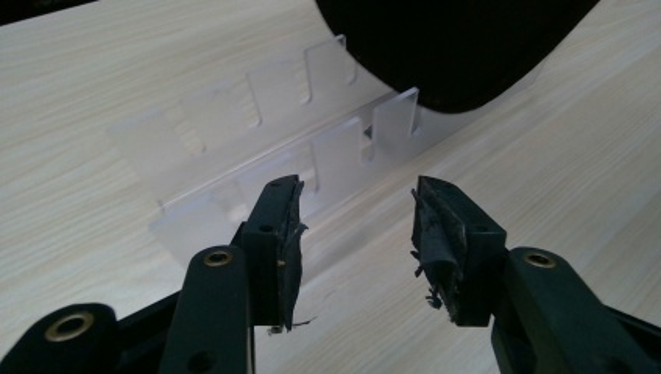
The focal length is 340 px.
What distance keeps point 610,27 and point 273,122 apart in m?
0.381

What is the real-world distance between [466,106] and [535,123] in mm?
125

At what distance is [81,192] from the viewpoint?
8.94 inches

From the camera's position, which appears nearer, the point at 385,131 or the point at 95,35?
the point at 385,131

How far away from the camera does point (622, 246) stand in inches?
8.09

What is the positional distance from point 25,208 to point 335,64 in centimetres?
22.5

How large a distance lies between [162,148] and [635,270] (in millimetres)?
281

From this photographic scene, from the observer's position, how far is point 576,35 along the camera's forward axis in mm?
347

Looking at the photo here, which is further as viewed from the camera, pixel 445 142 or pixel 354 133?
pixel 445 142

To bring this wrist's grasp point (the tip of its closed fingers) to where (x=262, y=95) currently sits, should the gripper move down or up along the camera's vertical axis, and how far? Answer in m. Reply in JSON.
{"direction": "up", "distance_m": 0.064}

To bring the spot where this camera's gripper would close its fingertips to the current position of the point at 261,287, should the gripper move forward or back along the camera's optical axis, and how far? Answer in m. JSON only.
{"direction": "back", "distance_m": 0.037}

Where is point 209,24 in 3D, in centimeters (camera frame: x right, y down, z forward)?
(-12.8, -17.3, 35.7)

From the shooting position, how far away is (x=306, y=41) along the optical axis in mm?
337

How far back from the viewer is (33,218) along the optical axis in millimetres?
215

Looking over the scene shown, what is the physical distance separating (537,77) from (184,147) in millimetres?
295

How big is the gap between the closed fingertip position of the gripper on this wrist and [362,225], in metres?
0.102

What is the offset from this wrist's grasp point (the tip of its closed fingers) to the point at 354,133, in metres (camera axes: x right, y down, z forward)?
(0.003, -0.035, 0.061)

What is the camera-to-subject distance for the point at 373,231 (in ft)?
0.692

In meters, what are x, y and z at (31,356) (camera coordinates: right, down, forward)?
(-0.044, 0.025, 0.050)

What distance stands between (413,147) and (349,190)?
0.181 feet

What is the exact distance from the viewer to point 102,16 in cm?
36.7

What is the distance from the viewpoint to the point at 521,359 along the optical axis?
6.6cm

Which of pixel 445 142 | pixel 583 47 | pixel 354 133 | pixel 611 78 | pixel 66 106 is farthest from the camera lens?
pixel 583 47

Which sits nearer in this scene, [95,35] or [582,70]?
[582,70]

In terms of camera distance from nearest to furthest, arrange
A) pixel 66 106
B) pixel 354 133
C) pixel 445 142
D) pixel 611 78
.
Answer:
pixel 354 133
pixel 445 142
pixel 66 106
pixel 611 78

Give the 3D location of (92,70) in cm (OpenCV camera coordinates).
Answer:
(-21.8, -10.7, 30.8)

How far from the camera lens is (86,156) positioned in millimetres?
246
